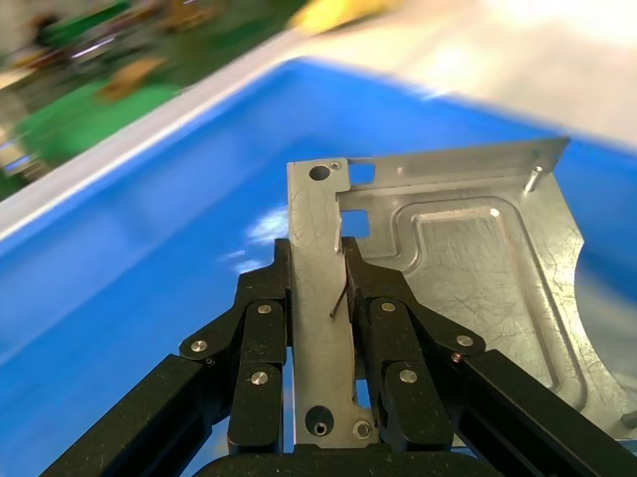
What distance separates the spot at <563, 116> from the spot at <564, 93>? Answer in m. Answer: About 0.040 metres apart.
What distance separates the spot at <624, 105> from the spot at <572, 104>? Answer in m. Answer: About 0.042 metres apart.
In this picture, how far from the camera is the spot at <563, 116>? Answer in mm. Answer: 421 millimetres, roughly.
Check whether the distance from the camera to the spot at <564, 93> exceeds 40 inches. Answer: no
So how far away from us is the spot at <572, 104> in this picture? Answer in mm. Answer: Close to 432 millimetres.
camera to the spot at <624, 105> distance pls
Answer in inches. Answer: It's about 16.6 inches away.
